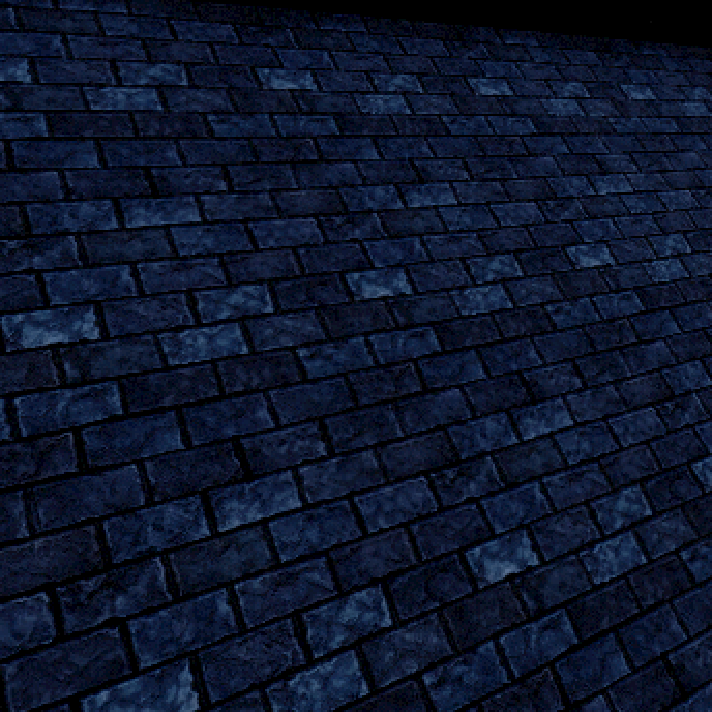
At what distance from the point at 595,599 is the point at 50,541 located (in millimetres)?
2223

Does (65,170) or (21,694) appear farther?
(65,170)

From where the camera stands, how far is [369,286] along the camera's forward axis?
343 centimetres

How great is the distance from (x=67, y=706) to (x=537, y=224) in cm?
339

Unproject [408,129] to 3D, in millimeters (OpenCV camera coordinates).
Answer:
(352, -1402, 4177)

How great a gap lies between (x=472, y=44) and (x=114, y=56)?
251 cm

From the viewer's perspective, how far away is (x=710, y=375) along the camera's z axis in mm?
3806

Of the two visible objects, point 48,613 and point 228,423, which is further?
point 228,423

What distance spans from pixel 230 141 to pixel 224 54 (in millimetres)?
701

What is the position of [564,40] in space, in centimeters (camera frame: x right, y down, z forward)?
(171, -255, 534)

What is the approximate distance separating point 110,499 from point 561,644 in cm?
191

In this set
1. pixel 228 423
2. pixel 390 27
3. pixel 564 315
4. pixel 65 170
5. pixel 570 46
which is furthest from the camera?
pixel 570 46

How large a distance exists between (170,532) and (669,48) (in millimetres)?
5950

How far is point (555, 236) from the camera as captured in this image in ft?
13.3

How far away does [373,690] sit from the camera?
242 cm

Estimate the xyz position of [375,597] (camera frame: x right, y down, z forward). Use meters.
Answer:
(0.09, 0.96, 2.60)

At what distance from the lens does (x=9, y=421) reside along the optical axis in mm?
2618

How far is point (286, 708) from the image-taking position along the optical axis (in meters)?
2.32

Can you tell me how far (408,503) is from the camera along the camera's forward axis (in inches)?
112

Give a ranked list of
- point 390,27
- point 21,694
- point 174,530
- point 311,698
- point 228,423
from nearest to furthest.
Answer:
1. point 21,694
2. point 311,698
3. point 174,530
4. point 228,423
5. point 390,27

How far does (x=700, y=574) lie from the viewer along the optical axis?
3.05m

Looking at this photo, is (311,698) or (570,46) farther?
(570,46)

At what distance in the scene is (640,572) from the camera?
2973 millimetres
